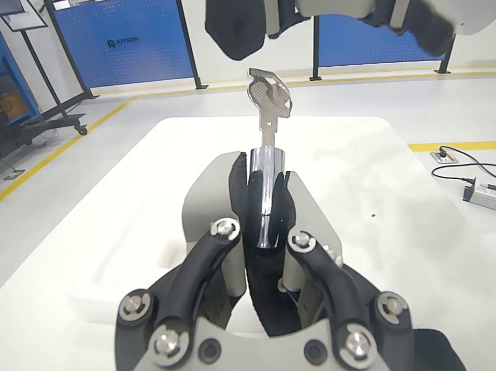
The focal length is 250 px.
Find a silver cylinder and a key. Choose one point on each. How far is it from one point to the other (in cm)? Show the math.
Silver cylinder: at (266, 160), depth ≈ 13.1 cm
Key: at (266, 90), depth ≈ 14.0 cm
Offset across the image ≈ 4.0 cm
Depth offset = 14.0 - 13.1 = 0.9 cm
Distance = √(offset across the image² + depth offset²) = √(4.0² + 0.9²) = 4.1 cm
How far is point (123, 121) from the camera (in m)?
2.381
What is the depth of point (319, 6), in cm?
17.9
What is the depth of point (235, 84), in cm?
304.6
